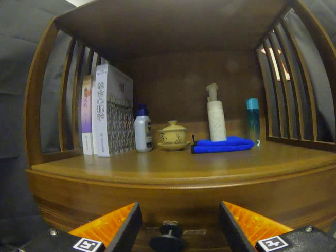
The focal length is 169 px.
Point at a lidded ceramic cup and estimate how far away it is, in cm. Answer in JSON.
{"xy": [173, 134], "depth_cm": 42.8}
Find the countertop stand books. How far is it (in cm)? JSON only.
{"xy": [107, 112], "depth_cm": 36.1}
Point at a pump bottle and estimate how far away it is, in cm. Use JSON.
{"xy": [216, 116], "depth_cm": 45.7}
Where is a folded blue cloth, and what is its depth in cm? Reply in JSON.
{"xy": [223, 144], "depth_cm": 37.1}
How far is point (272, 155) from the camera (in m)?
0.27
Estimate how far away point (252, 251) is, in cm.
6.2
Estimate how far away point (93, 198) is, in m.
0.19
